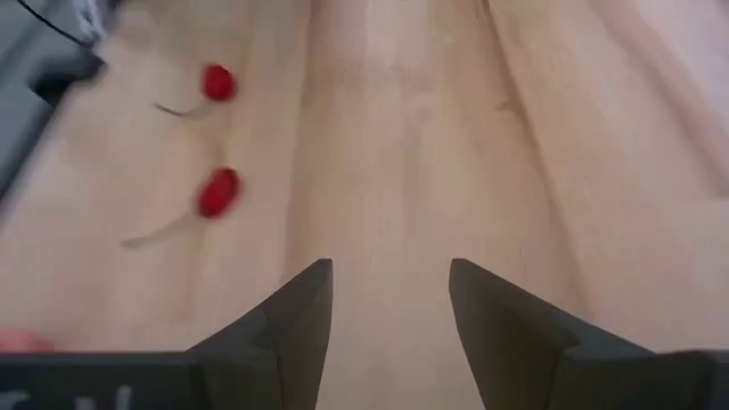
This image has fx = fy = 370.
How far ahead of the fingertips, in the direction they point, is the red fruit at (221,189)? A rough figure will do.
4 in

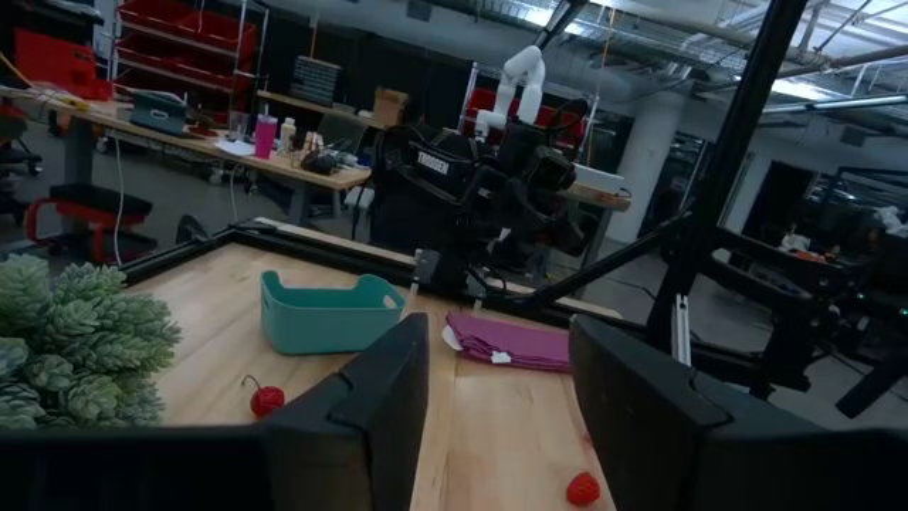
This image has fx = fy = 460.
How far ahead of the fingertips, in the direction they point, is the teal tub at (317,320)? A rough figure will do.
12 in

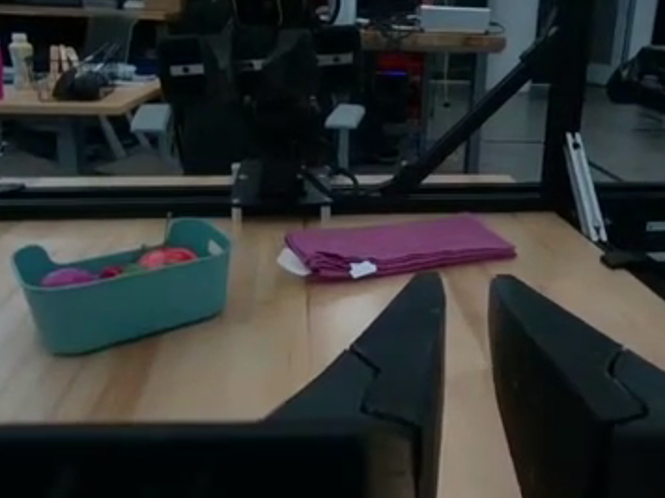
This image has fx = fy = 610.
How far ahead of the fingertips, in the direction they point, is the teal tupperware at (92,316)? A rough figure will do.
11 in

